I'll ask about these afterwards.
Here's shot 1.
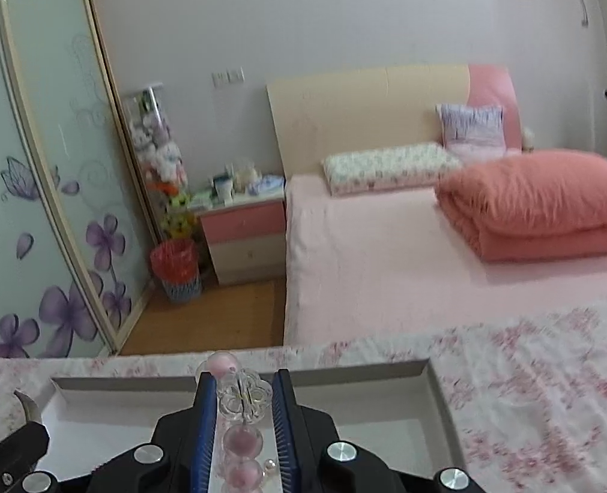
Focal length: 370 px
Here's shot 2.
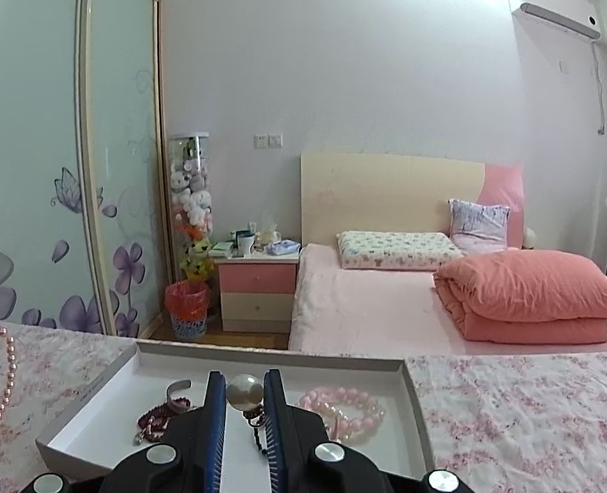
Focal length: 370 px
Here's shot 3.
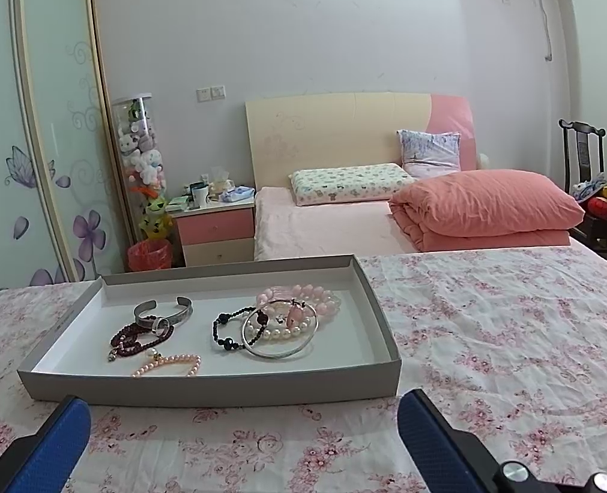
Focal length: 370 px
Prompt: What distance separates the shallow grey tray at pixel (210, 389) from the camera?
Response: From the lens, the shallow grey tray at pixel (210, 389) is about 24.9 cm away.

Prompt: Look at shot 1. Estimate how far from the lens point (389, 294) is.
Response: Point (389, 294) appears at a camera distance of 94.8 cm.

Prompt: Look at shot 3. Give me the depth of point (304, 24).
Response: The distance between the lens and point (304, 24) is 204.3 cm.

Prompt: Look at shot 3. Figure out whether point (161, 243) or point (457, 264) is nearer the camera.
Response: Of point (457, 264) and point (161, 243), the one in front from the camera's view is point (457, 264).

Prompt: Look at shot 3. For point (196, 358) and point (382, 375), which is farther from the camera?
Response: Of point (196, 358) and point (382, 375), the one sitting further away is point (196, 358).

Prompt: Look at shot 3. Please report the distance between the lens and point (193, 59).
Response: The distance from the camera to point (193, 59) is 204.8 cm.

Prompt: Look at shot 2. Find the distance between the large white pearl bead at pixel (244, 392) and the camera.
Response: In camera coordinates, the large white pearl bead at pixel (244, 392) has a depth of 11.3 cm.

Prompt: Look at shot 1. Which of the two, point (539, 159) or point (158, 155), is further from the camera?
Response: For point (539, 159) versus point (158, 155), the deeper object is point (158, 155).

